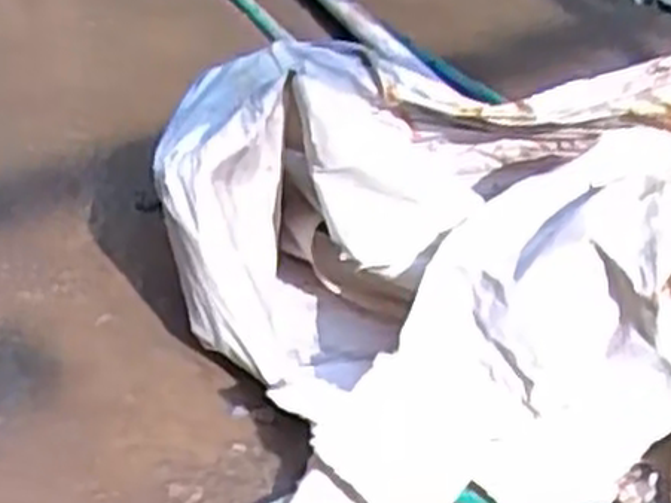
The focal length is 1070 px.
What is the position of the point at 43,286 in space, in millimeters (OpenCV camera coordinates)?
(-256, 31, 934)

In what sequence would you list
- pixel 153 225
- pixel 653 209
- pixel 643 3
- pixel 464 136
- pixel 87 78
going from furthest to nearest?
pixel 643 3 → pixel 87 78 → pixel 153 225 → pixel 464 136 → pixel 653 209

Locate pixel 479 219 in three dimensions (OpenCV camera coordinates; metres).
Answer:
(0.104, -0.023, 0.772)

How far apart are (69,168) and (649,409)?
2.148 feet

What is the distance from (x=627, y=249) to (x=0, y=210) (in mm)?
613

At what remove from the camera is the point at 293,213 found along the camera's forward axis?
911 mm

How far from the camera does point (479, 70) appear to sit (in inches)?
58.35

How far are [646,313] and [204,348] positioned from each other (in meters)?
0.364

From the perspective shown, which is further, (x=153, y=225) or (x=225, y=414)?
(x=153, y=225)

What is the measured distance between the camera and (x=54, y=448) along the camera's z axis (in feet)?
2.534

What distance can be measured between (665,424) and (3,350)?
51.7 centimetres

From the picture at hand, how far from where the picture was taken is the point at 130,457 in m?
0.785

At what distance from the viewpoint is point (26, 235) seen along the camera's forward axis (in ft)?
3.268

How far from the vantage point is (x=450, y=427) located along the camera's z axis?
0.746 m

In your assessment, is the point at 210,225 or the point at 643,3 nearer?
the point at 210,225

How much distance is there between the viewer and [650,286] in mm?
693

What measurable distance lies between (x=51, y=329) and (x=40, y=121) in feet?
1.442

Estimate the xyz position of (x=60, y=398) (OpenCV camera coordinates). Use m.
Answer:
(-0.210, 0.112, 0.807)

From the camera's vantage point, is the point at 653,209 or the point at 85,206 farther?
the point at 85,206

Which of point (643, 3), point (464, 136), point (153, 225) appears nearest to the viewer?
point (464, 136)

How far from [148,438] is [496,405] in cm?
26.2

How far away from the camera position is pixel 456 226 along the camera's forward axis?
0.775 m

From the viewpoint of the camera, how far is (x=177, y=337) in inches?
35.44
